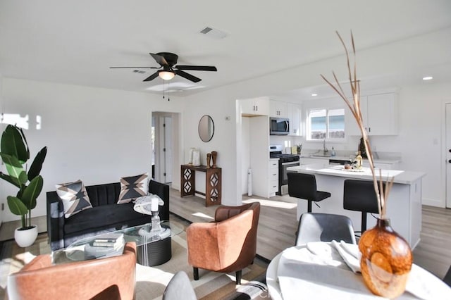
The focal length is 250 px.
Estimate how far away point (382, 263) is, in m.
1.062
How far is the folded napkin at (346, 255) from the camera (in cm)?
149.1
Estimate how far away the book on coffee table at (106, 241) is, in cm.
243.0
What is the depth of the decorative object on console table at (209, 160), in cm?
533.6
